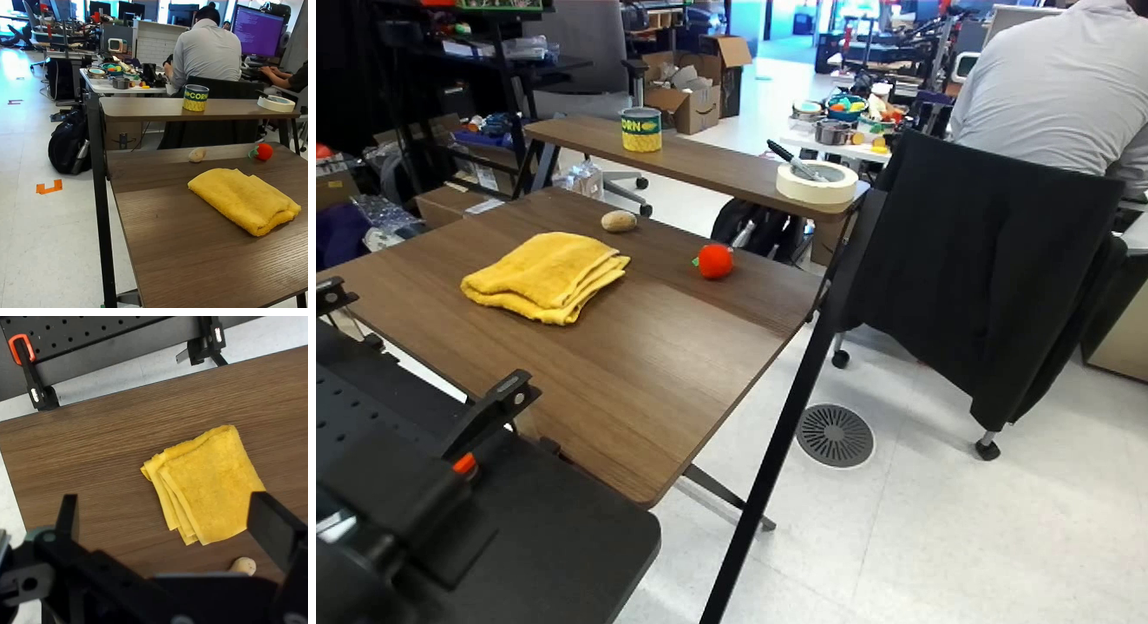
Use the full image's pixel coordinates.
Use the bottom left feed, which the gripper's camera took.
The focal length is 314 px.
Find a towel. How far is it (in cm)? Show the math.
Position in the image: (209, 479)
Edge pixels: (185, 441), (230, 537)
Size in the image = √((230 − 185)² + (537 − 441)²) = 106 px
Real size ≈ 20.1 cm
Distance = focal length × real size ÷ size in the image = 314 × 20.1 ÷ 106 = 59.5 cm
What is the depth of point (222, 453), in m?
0.547
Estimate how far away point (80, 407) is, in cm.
55.7
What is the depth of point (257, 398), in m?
0.555
